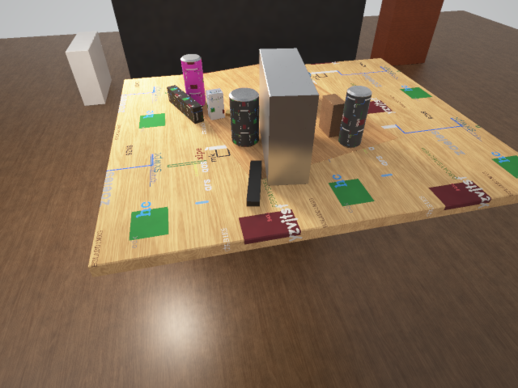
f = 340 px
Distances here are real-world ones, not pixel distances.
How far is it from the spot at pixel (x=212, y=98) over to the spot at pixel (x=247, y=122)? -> around 0.166 m
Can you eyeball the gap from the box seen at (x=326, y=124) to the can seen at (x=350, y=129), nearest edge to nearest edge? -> around 0.010 m
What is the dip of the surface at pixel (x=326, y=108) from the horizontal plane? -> around 90°
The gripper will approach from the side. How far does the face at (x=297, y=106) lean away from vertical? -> around 0°
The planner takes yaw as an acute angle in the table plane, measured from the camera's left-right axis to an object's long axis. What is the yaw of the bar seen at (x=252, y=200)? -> around 88°
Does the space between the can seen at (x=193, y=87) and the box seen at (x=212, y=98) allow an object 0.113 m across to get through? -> no
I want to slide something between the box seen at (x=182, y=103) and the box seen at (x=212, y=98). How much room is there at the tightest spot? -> around 0.019 m
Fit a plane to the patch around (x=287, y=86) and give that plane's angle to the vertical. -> around 90°
